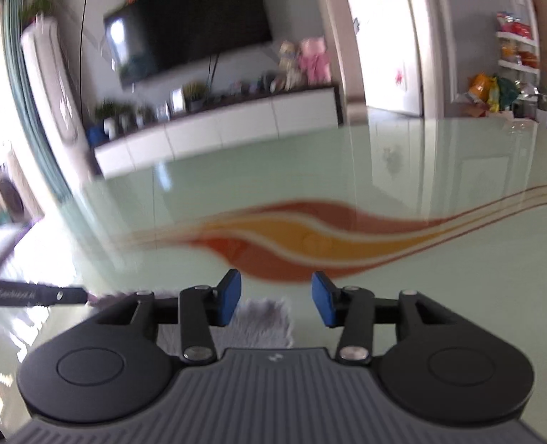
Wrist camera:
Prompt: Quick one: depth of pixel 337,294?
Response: Depth: 9.8 centimeters.

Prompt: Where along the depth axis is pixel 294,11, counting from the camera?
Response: Roughly 132.3 centimeters.

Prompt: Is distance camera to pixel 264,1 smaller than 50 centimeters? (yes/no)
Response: no

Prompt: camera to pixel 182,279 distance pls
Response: About 24.9 centimeters from the camera.

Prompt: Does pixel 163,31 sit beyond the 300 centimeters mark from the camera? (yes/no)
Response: no

